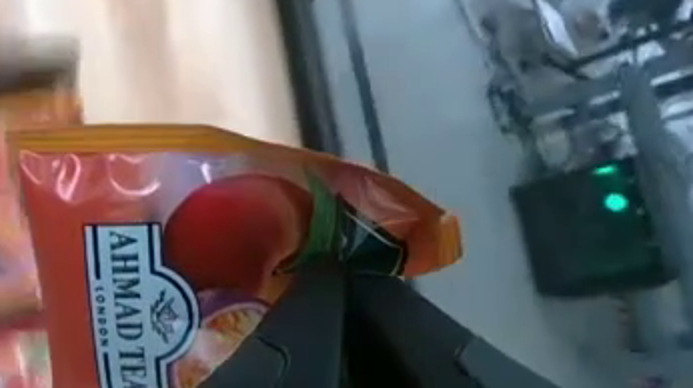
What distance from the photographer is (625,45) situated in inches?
116.73

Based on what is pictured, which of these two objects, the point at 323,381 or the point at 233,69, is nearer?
the point at 323,381

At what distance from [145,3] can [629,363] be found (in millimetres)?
2878

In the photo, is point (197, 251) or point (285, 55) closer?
point (197, 251)

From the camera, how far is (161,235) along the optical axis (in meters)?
0.107

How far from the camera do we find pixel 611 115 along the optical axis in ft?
9.169

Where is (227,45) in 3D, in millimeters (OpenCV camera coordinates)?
(-75, -93, 394)

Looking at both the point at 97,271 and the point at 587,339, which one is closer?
the point at 97,271

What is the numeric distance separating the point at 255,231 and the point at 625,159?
2.569m

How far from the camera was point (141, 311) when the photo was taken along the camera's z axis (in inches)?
4.24

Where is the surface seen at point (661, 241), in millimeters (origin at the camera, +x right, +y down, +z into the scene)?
(1073, 158, 2358)

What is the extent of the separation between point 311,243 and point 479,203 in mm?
2368

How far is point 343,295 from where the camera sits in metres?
0.089

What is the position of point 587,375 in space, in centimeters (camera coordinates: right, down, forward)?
(95.5, 72.4, 274.8)

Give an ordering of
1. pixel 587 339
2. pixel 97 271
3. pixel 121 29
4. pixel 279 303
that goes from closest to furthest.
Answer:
pixel 279 303 → pixel 97 271 → pixel 121 29 → pixel 587 339

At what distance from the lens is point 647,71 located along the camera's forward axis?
272.3cm

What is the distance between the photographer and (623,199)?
242.8cm

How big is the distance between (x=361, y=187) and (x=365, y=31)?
7.018 ft

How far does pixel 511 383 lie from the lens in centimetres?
6.6

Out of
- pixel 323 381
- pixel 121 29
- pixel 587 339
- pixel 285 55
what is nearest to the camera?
pixel 323 381

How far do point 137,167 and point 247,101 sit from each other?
0.975 feet

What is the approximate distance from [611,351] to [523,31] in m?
1.471

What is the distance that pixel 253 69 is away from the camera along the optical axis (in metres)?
0.407
